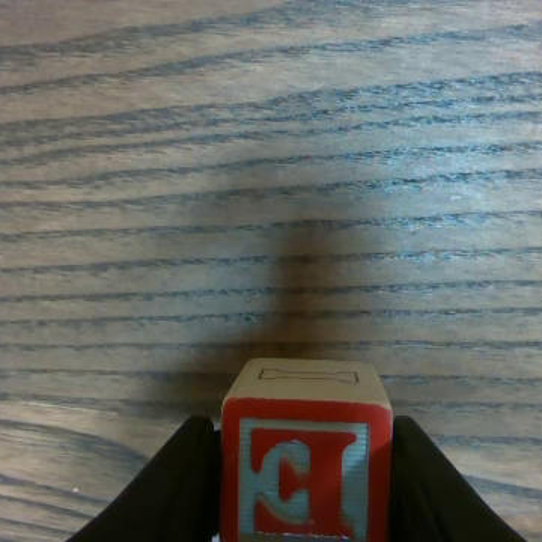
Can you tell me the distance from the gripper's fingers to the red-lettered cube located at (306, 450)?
Roughly 1.8 centimeters

